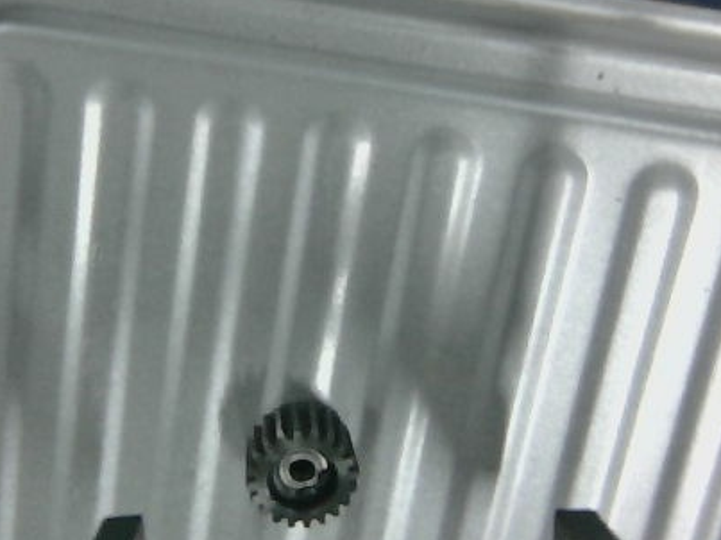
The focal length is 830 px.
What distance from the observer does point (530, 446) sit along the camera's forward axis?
17.0 cm

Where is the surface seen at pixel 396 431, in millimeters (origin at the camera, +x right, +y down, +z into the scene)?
(7, 32, 168)

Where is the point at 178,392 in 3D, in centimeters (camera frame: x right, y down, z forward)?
(-3.6, 2.4, 16.4)

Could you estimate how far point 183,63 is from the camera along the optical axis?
0.486ft

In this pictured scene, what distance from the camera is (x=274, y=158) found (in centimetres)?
15.3

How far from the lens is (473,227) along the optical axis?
0.519 ft

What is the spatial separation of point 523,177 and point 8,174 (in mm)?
96

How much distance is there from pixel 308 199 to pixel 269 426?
4.5cm

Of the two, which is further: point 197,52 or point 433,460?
point 433,460

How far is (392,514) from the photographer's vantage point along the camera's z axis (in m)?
0.173

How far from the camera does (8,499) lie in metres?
0.168

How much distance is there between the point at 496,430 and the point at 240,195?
0.068 metres

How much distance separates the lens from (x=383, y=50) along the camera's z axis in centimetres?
14.9

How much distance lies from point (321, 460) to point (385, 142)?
61 mm

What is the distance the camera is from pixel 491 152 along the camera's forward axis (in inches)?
6.10

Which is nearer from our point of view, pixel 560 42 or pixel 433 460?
pixel 560 42

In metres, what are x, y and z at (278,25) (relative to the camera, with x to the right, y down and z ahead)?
(-0.015, -0.044, 0.147)

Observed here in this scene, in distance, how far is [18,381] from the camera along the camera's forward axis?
0.162 meters

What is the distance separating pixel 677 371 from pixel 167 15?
0.385ft

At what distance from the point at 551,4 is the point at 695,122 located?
0.035 meters
